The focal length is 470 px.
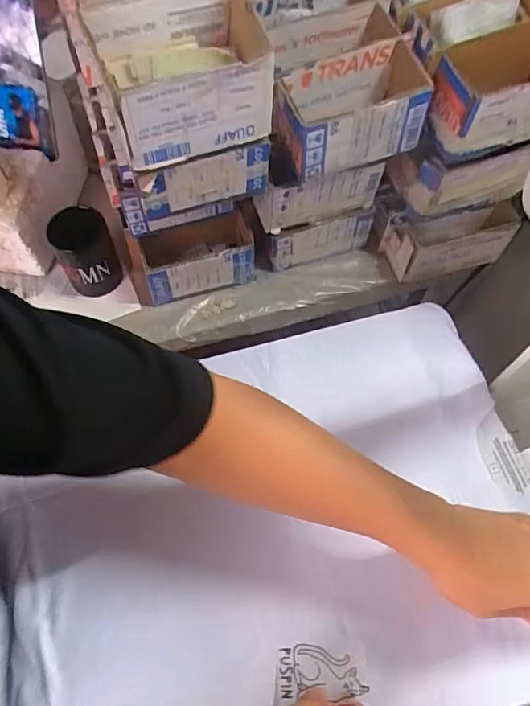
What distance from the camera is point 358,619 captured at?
398mm

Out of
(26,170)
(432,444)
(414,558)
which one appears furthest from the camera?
(26,170)

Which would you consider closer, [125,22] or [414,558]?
[414,558]

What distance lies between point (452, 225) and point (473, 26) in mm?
228

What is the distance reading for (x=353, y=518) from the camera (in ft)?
1.10

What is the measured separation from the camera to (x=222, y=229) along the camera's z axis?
74.0cm

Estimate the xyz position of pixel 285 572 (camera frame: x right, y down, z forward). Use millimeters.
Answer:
(19, 213, 420)

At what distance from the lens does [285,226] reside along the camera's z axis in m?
0.70

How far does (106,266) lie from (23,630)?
48.7 centimetres

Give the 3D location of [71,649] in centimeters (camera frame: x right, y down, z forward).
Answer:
(-17.6, 27.1, 37.5)

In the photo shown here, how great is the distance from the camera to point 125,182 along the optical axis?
0.62 m

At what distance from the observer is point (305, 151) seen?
0.60 meters

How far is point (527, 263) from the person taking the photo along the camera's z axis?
0.88m

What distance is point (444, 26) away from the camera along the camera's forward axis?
2.222 feet

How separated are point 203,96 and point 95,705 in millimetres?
562

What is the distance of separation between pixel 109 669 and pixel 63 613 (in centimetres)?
6.7

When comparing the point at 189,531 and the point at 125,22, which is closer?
the point at 189,531

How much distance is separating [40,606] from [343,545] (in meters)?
0.29

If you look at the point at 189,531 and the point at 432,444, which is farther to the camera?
the point at 432,444

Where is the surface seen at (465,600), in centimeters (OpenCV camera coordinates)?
(15.2, 19.2, 34.1)

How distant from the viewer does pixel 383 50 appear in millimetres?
642

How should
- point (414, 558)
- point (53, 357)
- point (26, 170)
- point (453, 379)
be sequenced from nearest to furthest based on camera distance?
point (53, 357) → point (414, 558) → point (453, 379) → point (26, 170)

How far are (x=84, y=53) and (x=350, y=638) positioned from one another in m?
0.63
